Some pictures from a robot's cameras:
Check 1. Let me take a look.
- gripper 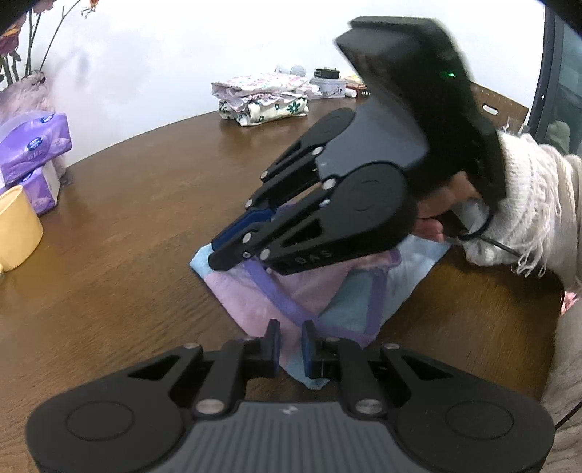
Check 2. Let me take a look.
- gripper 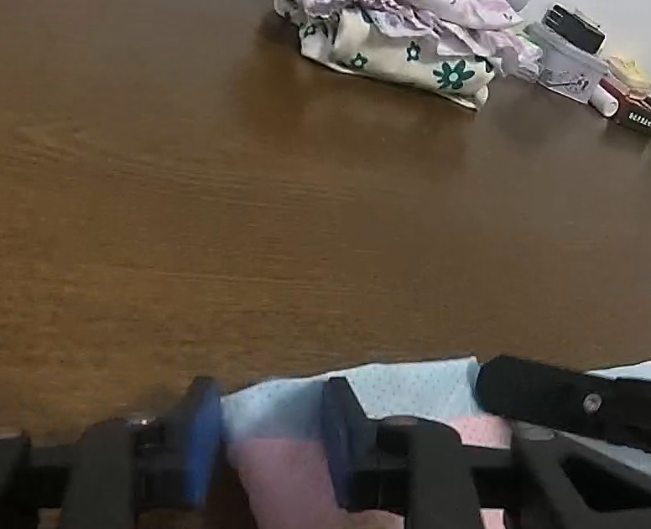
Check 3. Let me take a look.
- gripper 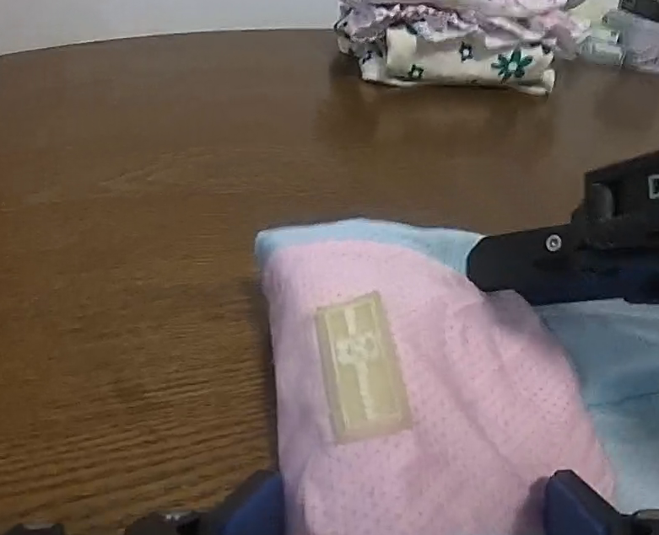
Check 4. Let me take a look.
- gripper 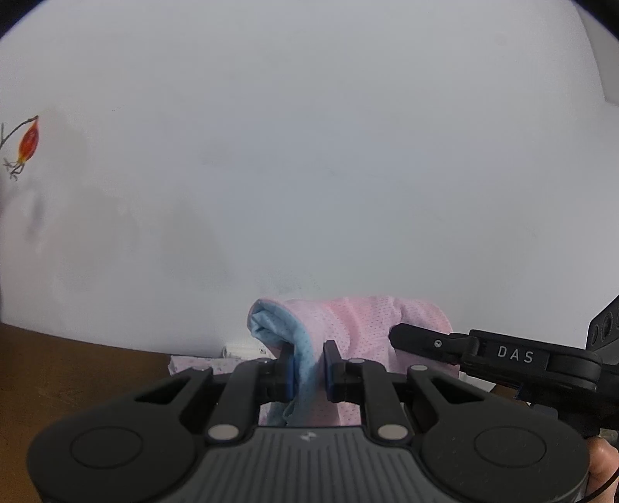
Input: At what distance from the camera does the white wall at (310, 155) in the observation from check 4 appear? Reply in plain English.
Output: About 0.429 metres.
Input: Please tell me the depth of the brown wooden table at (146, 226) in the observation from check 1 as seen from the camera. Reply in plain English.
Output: I'd estimate 0.266 metres.
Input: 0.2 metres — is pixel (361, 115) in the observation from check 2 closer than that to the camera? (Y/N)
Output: N
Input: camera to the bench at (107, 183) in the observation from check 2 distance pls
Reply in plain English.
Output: I'd estimate 0.248 metres.
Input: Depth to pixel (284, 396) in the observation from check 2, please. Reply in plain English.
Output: That's 0.175 metres.
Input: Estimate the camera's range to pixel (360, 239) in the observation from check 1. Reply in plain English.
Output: 0.112 metres, roughly.
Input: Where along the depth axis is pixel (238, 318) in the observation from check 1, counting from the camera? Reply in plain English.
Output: About 0.186 metres.
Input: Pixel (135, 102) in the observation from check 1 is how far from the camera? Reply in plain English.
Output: 0.480 metres or so.
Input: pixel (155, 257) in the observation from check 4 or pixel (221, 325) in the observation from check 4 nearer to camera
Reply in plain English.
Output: That's pixel (155, 257) in the observation from check 4.
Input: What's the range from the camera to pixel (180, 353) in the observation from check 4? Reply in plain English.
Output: Depth: 0.516 metres.
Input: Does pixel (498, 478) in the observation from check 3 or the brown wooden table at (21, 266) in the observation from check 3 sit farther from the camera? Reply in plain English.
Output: The brown wooden table at (21, 266) in the observation from check 3 is the farther one.
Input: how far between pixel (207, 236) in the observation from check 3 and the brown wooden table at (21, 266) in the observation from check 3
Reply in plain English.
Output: Around 0.088 metres, point to point.
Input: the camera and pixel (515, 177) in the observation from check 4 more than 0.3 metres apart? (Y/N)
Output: Y
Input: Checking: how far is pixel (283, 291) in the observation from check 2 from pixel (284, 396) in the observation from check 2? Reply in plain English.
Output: About 0.074 metres, straight-line.
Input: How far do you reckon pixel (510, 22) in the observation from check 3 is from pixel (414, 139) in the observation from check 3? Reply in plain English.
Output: Around 0.175 metres.
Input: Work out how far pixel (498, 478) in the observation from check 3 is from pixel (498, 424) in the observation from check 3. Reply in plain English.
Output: Looks like 0.019 metres.
